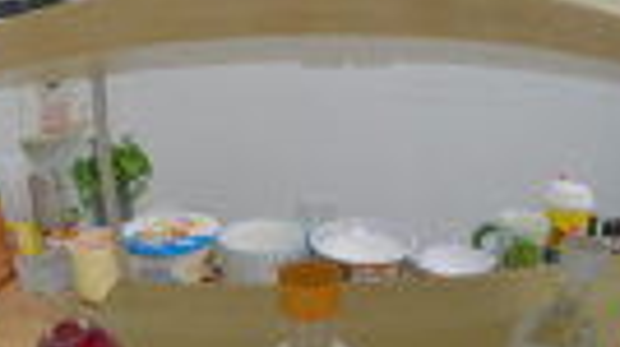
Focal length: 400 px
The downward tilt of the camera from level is 15°.
